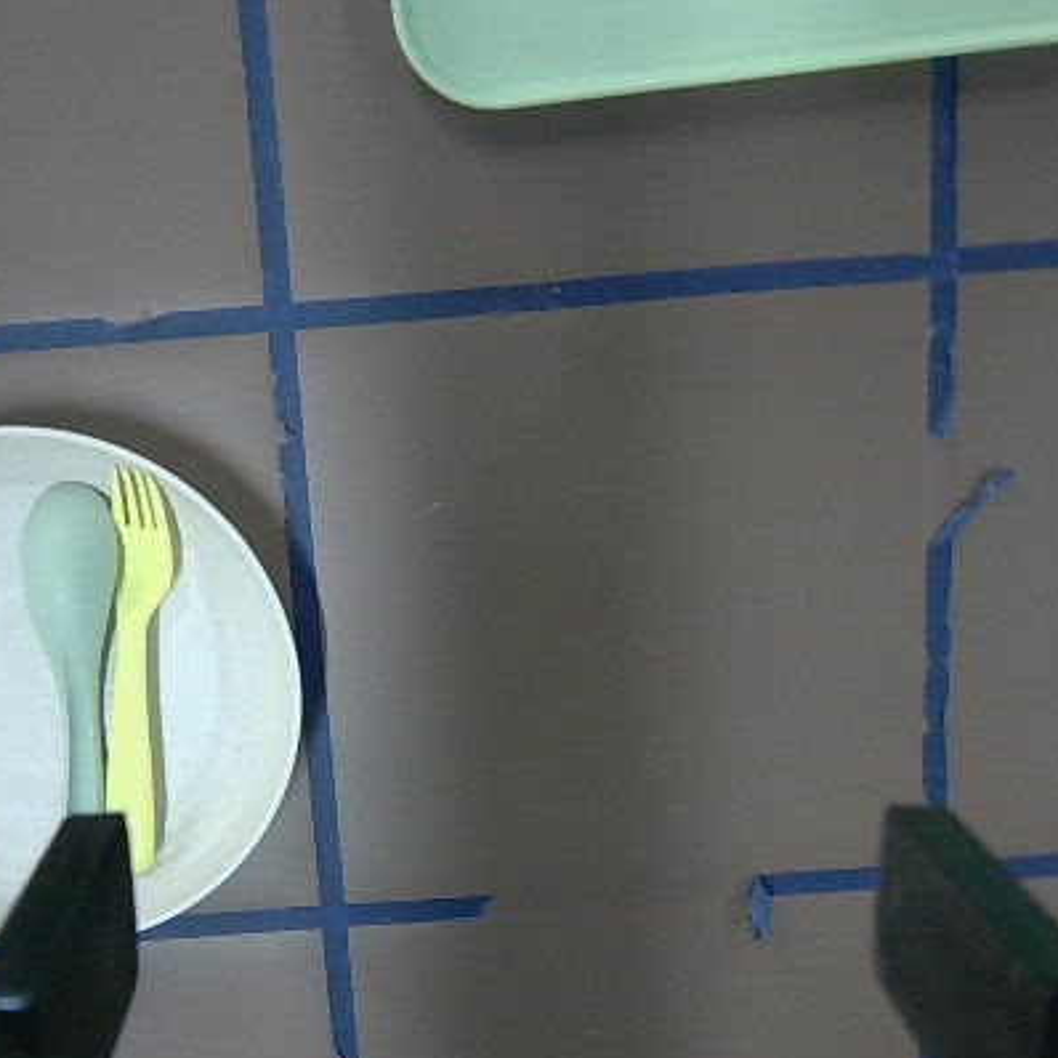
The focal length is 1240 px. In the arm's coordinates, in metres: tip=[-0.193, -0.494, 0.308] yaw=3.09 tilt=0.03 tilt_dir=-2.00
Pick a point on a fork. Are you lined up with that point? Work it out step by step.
Fork: pixel (139, 506)
Going straight down, the gripper lands at: (452, 498)
Offset right in the picture ~ -0.115 m
Offset up in the picture ~ 0.000 m
Picture right, in the arm's axes = (cos(yaw), sin(yaw)) = (cos(3.09), sin(3.09)) = (-0.999, 0.052)
Picture up, in the arm's axes = (-sin(yaw), cos(yaw)) = (-0.052, -0.999)
Move = offset right * picture right + offset up * picture up = -0.115 * (-0.999, 0.052) + 0.000 * (-0.052, -0.999) = (0.115, -0.006) m
Goal = tip + move = (-0.193, -0.494) + (0.115, -0.006) = (-0.078, -0.500) m
Length of the move = sqrt(0.115**2 + (-0.006)**2) = 0.115 m
Lined up (within 0.02 m)? 0.115 >= 0.02, so no
